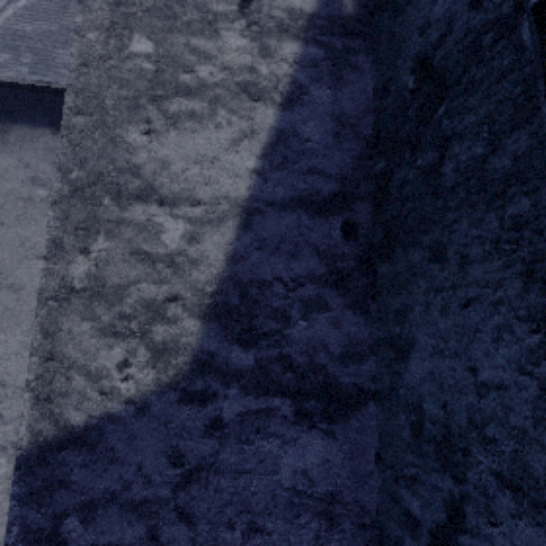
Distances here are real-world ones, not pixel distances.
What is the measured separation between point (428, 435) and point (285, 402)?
0.96 m

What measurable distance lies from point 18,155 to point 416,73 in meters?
5.93

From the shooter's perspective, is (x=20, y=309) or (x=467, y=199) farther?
(x=20, y=309)

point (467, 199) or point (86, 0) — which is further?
point (86, 0)

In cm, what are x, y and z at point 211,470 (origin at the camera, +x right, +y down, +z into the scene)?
(-44, 128, 432)

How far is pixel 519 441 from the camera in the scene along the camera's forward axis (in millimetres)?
3254

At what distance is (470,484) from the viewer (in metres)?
3.62

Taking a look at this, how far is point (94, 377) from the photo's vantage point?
4.18 metres

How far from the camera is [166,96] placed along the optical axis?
181 inches

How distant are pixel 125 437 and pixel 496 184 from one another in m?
2.75

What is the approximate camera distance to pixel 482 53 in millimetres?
3635

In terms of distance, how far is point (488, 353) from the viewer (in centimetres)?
350

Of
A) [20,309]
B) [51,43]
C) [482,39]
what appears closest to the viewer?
[482,39]

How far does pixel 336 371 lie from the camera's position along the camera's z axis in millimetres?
4676

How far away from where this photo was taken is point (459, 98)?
3.86m

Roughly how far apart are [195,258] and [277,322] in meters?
0.74

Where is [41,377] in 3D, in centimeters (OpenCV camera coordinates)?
(-154, 67, 407)

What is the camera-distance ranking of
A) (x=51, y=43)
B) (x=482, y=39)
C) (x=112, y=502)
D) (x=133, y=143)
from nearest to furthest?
(x=482, y=39) < (x=112, y=502) < (x=133, y=143) < (x=51, y=43)

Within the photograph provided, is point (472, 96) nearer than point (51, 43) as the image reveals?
Yes

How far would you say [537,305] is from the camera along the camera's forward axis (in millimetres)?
3156

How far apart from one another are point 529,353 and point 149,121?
292cm

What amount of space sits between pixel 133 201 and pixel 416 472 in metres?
2.54

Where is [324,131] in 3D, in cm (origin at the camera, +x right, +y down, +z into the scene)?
(39, -114, 494)
